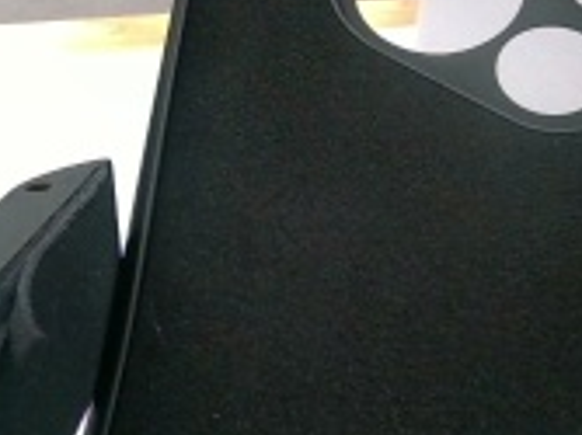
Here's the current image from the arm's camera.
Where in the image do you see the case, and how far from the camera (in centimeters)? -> column 419, row 301, 9.5 cm
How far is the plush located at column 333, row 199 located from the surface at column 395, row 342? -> plush not visible
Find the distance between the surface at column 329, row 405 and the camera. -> 9.2 cm
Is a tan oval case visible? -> no
